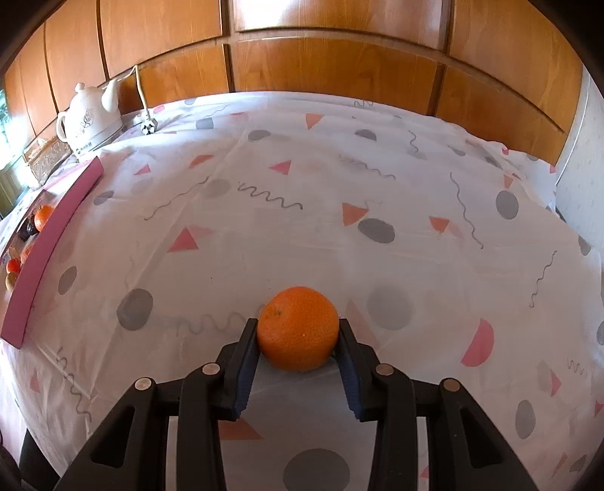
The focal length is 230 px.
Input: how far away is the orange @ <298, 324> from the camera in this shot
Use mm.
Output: About 96 millimetres
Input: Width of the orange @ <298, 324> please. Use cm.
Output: About 3.7 centimetres
